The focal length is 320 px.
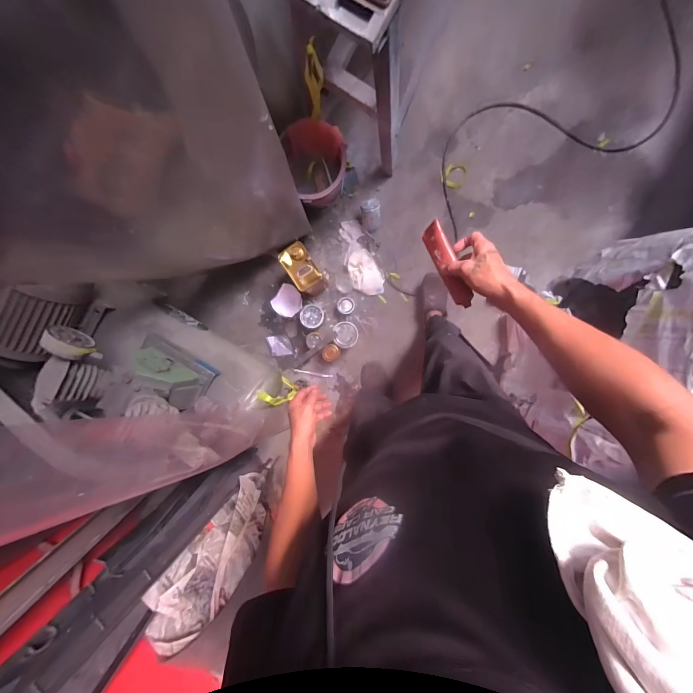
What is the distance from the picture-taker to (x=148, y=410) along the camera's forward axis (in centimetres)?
74.9

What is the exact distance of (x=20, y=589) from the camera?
2.871ft

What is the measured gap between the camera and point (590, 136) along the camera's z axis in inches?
48.86

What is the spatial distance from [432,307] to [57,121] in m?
1.365

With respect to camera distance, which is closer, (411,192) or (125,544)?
(125,544)

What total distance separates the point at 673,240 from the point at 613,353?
0.884 m

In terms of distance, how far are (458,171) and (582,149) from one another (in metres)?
0.462

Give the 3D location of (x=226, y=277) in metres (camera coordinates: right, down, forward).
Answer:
(-0.523, -0.300, 1.380)

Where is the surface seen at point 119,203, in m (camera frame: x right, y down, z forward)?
(-0.817, -0.514, 1.143)

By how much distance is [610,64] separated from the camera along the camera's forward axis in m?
1.236

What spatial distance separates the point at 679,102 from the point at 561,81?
0.434 metres

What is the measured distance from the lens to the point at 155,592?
99.5cm

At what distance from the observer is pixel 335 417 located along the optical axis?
1.453 m

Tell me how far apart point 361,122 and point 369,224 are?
35.7 centimetres

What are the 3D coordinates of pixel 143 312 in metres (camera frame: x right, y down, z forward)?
(-0.688, -0.115, 1.076)

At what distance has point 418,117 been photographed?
132.1 cm

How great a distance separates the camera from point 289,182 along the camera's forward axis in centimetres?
104.1

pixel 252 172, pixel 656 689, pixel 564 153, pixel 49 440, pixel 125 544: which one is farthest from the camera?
pixel 564 153

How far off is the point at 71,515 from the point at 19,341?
22.55 inches

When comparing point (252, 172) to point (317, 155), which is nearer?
point (252, 172)

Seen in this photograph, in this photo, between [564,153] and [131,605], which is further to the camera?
[564,153]

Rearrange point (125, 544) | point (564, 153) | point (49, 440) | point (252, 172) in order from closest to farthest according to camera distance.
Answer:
1. point (49, 440)
2. point (252, 172)
3. point (125, 544)
4. point (564, 153)

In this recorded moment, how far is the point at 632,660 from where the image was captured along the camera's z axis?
0.405 feet
